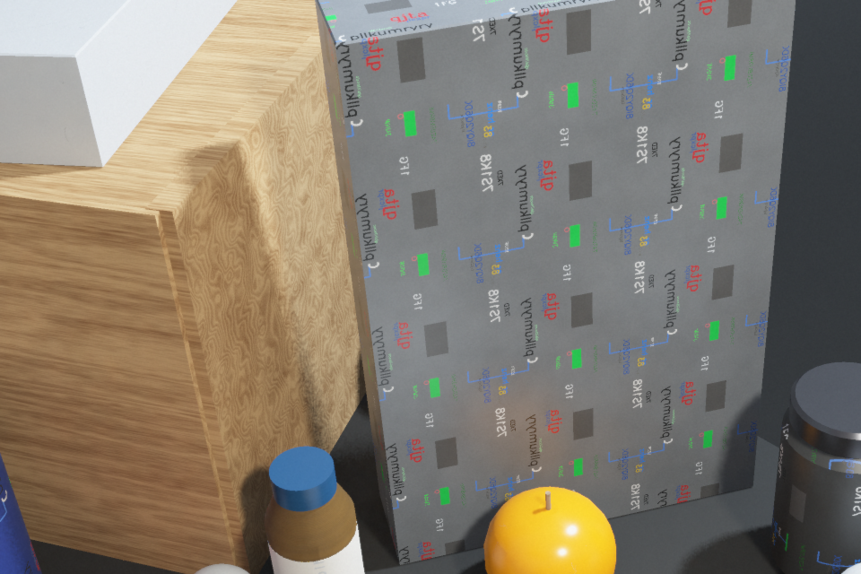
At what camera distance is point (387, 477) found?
0.662 meters

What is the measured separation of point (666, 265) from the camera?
0.617m

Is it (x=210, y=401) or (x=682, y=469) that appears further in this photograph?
(x=682, y=469)

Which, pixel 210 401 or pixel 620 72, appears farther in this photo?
pixel 210 401

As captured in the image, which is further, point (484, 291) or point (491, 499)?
point (491, 499)

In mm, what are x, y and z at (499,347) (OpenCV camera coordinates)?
(32, 28, 622)

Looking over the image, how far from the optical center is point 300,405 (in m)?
0.712

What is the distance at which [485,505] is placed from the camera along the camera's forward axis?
0.676m

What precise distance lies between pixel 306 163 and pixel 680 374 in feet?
0.710

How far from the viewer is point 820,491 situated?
1.999 feet

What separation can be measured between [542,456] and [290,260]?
16.2 centimetres

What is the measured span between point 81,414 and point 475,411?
0.631 ft

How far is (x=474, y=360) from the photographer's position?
0.623 meters

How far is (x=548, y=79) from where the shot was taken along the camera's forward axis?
0.550 m

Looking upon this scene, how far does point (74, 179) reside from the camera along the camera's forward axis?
58.6 centimetres

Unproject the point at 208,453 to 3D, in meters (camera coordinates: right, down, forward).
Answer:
(-0.106, 0.079, 0.631)

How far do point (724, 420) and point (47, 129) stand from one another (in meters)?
0.361
